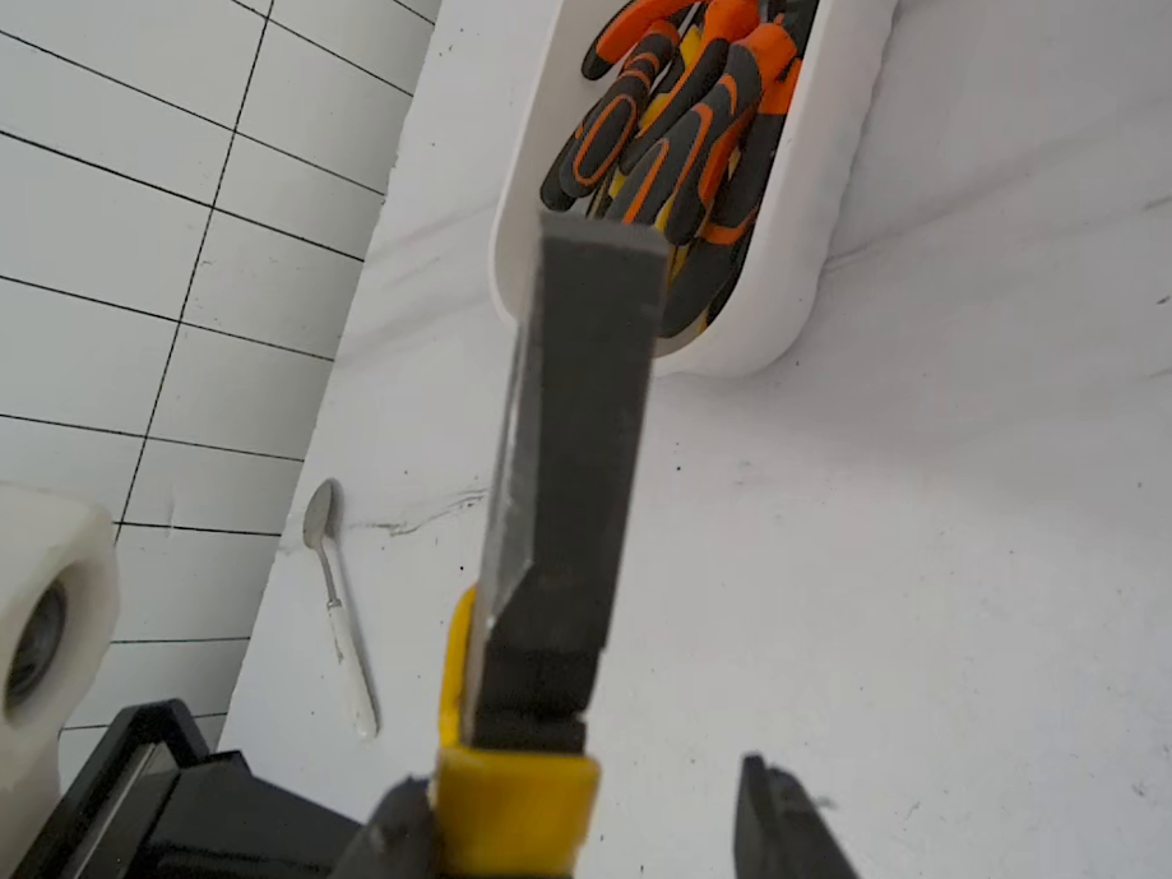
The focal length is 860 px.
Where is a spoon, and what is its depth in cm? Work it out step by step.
Position in the image: (337, 614)
Endpoints: (317, 484), (355, 728)
Size in the image = sqrt((355 - 317)^2 + (728 - 484)^2) = 247 px
Actual size: about 15.7 cm
Depth = focal length * actual size / size in the image = 860 * 15.7 / 247 = 54.7 cm
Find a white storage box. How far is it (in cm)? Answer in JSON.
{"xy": [860, 97], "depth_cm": 35.4}
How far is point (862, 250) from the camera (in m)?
0.356
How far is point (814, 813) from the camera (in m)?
0.086
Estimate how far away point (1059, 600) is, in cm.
27.6
